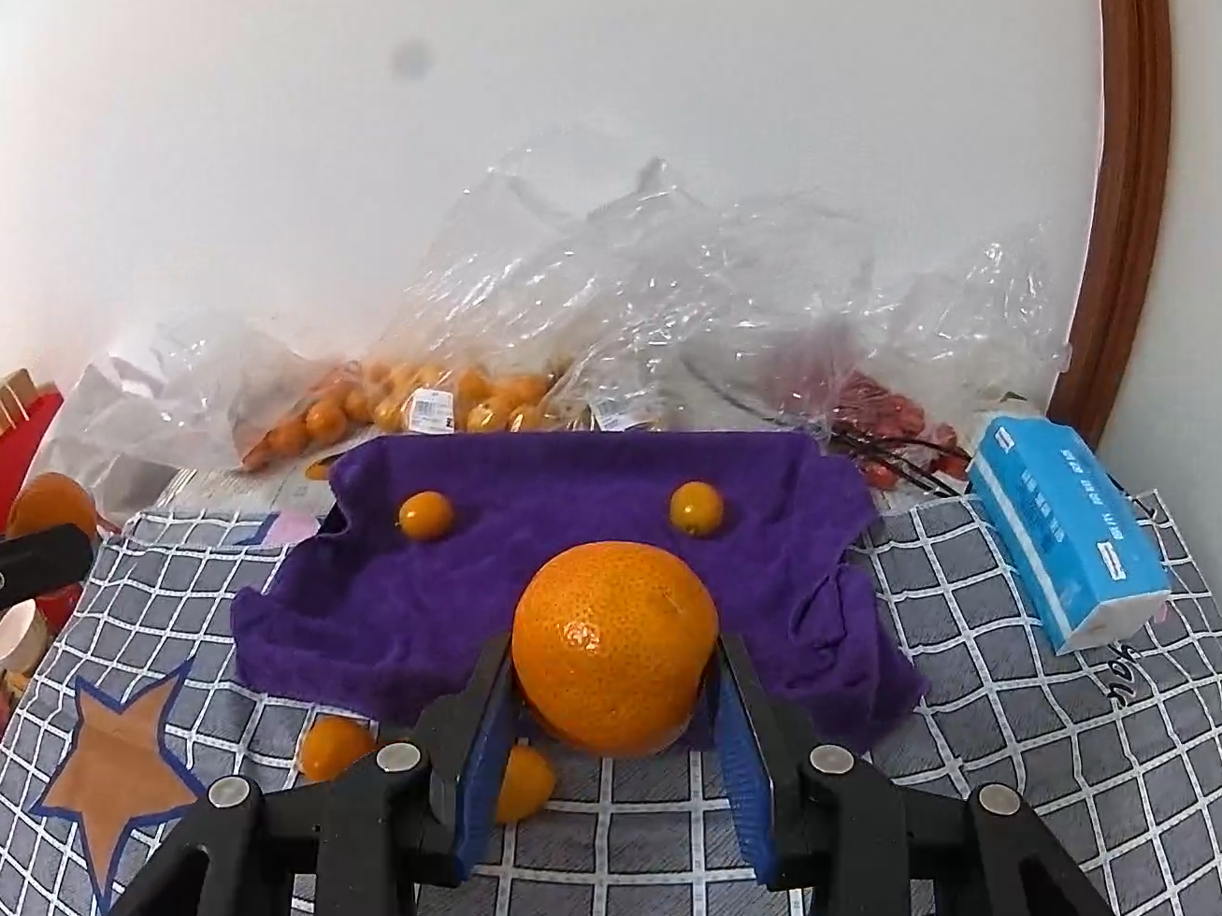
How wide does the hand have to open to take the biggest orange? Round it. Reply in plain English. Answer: I'd say 4 centimetres.
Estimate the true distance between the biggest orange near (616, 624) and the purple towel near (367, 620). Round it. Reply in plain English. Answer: Roughly 27 centimetres in a straight line.
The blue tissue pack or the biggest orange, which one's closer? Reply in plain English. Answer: The biggest orange sits closer.
